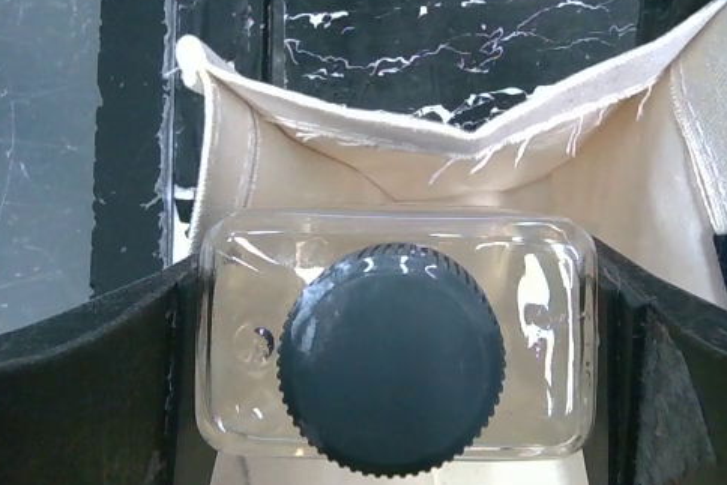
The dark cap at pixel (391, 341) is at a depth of 0.089 meters.
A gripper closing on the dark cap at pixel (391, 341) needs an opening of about 0.034 meters.
